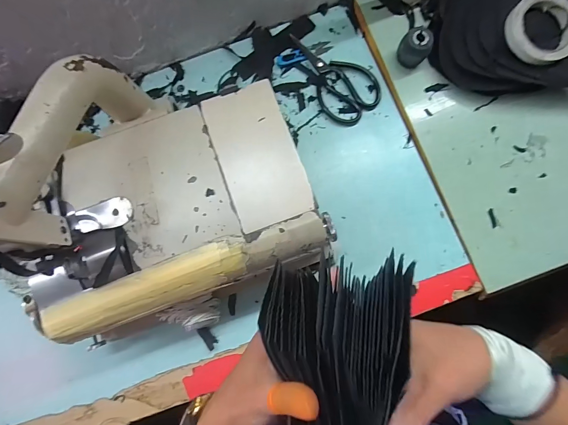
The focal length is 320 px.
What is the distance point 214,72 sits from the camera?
556 millimetres

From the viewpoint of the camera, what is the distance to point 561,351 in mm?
1062

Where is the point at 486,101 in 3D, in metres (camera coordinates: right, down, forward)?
(0.330, -0.181, 0.513)

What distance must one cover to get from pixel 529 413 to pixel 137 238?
39.4 centimetres

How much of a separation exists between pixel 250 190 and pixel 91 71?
0.194m

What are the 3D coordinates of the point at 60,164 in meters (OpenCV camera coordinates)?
(-0.273, -0.058, 0.384)

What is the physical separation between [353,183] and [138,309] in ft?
1.176

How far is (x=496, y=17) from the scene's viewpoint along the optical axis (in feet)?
1.577

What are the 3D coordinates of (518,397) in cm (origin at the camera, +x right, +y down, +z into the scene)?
(17.6, 13.9, 23.6)

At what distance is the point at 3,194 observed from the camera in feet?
0.830

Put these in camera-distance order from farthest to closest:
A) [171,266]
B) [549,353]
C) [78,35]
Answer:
[549,353] > [78,35] > [171,266]

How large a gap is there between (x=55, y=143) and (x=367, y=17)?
1.692 feet

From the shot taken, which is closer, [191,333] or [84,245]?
[84,245]

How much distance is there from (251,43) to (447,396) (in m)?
0.573

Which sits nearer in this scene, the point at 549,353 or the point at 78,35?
the point at 78,35

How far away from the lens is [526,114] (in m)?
0.508

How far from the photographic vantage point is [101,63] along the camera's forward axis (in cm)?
31.6

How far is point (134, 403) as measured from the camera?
469mm

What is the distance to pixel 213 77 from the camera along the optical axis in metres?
0.555

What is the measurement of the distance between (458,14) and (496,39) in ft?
0.223

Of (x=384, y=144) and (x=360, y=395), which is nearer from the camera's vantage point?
(x=360, y=395)

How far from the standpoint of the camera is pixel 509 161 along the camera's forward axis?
50.4 cm

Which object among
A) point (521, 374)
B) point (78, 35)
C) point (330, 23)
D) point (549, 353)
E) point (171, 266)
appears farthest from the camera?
point (549, 353)
